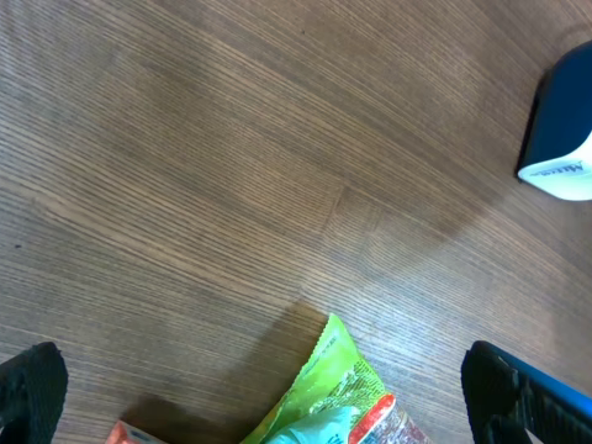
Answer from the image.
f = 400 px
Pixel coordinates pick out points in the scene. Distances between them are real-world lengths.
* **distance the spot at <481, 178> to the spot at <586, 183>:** 3 inches.
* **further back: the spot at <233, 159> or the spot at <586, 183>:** The spot at <586, 183>.
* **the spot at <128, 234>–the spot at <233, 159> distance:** 3 inches.
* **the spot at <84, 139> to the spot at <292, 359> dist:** 7 inches.
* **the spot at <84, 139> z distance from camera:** 8 inches.
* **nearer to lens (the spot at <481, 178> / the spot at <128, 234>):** The spot at <128, 234>.
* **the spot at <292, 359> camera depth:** 11 inches.
